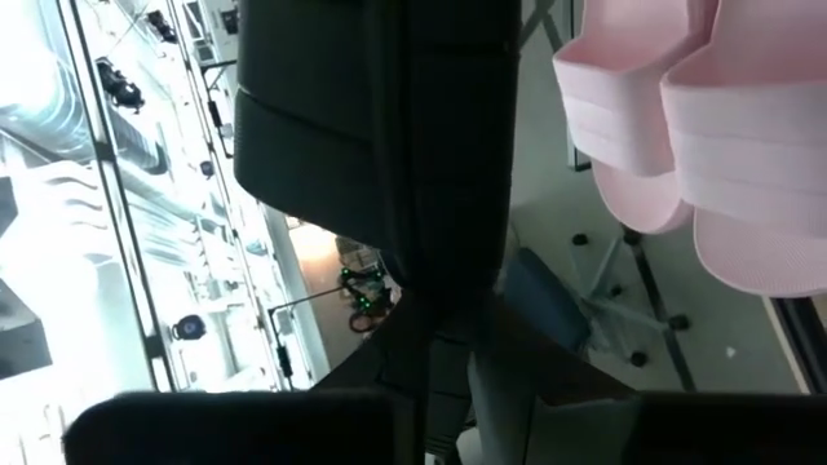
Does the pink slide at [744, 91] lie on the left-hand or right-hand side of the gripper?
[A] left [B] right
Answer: B
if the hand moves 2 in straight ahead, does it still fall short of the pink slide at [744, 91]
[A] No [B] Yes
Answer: B
